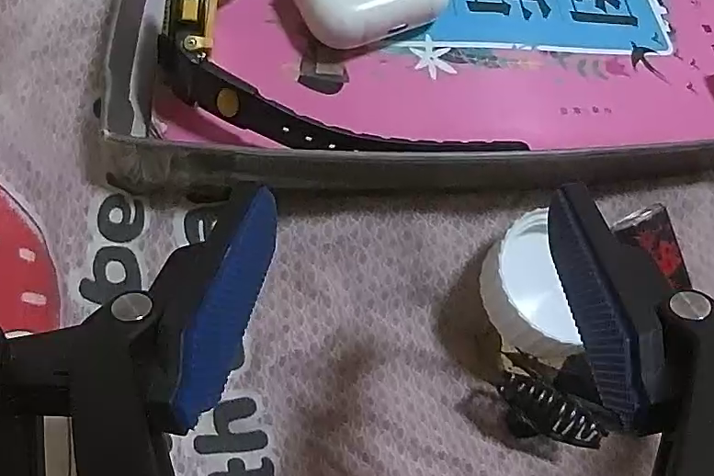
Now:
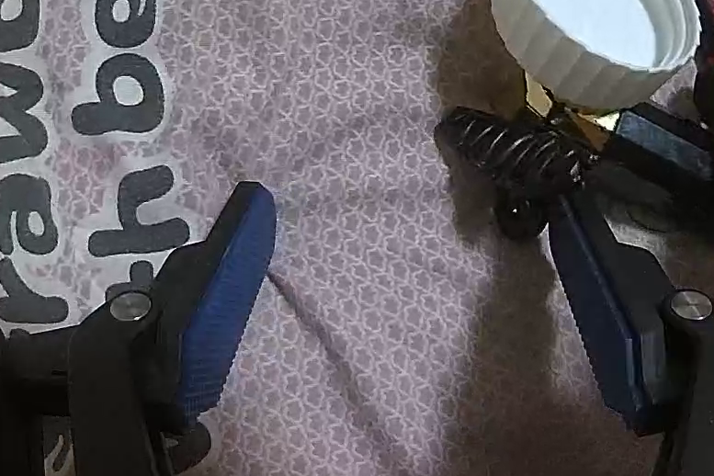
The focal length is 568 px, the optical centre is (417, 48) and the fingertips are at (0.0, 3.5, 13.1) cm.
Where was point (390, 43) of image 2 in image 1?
[404, 304]
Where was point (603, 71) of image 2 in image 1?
[555, 346]
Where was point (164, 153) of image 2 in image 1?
[248, 389]
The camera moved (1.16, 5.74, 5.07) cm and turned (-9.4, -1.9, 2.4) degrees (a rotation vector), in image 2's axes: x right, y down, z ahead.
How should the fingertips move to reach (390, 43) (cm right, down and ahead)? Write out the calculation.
In image 1: (404, 304)
Lens distortion: too large to triangulate
Estimated depth ≈ 13.5 cm
Right of the camera = (x - centre x) × depth / focal length = (390 - 417) × 13.5 / 568 = -0.6 cm
Down from the camera = (y - centre y) × depth / focal length = (43 - 48) × 13.5 / 568 = -0.1 cm
Offset = (right, down, depth) - fingertips = (-0.6, -0.1, 13.5) - (0.0, 3.5, 13.1) = (-0.6, -3.6, 0.4) cm
Would closing now pinch that exact spot? no
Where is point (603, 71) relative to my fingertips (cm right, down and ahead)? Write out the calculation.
In image 1: (555, 346)
Lens distortion: too large to triangulate
Estimated depth ≈ 11.4 cm
Right of the camera ≈ 3.9 cm
Down from the camera ≈ 0.5 cm
Offset = (right, down, depth) - fingertips = (3.9, 0.5, 11.4) - (0.0, 3.5, 13.1) = (3.9, -3.0, -1.7) cm
Would closing now pinch that exact spot? no
